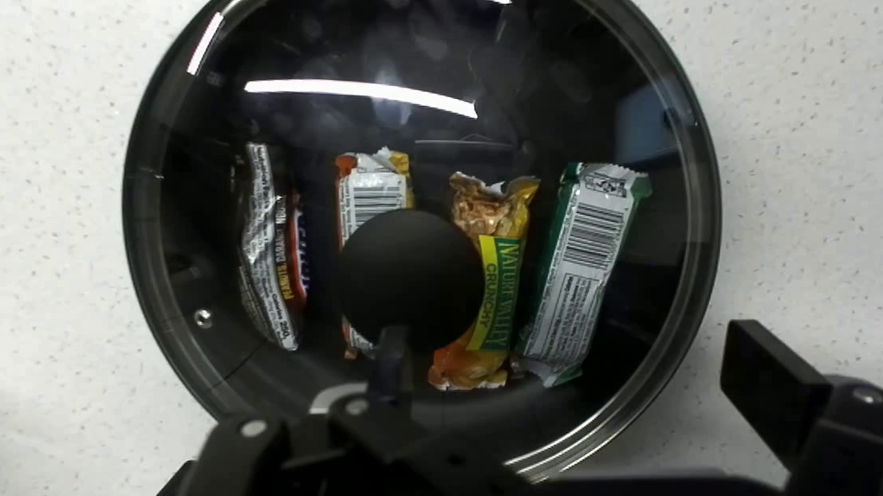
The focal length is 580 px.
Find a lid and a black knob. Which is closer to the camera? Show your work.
Lid: at (482, 112), depth ≈ 31.4 cm
Black knob: at (411, 277), depth ≈ 21.8 cm
Comparison: 21.8 < 31.4
Closer to the camera: black knob
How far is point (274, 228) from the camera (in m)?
0.314
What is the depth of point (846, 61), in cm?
30.7
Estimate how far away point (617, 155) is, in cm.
31.4
